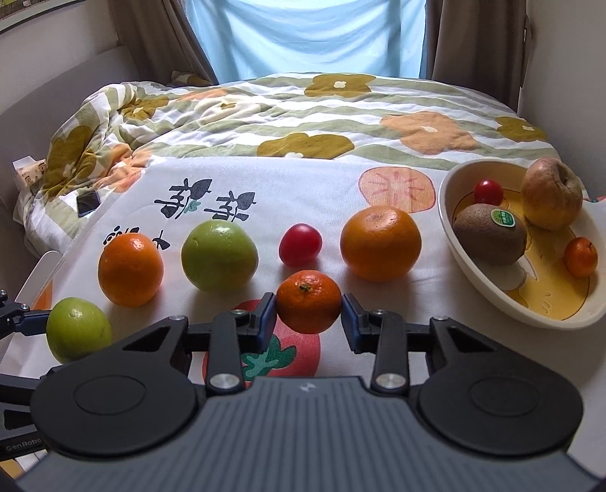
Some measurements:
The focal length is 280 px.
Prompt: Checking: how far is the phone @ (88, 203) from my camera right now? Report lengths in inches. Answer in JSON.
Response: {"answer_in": 25.9}

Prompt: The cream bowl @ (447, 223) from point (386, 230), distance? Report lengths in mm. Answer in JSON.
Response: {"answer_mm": 51}

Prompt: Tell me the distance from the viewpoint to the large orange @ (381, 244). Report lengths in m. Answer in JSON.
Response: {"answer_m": 0.182}

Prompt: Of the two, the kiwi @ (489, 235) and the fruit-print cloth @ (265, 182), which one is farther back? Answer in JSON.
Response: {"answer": "fruit-print cloth"}

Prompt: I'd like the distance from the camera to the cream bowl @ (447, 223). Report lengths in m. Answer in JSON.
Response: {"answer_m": 0.190}

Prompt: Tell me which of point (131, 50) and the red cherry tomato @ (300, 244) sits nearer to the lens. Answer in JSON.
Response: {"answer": "red cherry tomato @ (300, 244)"}

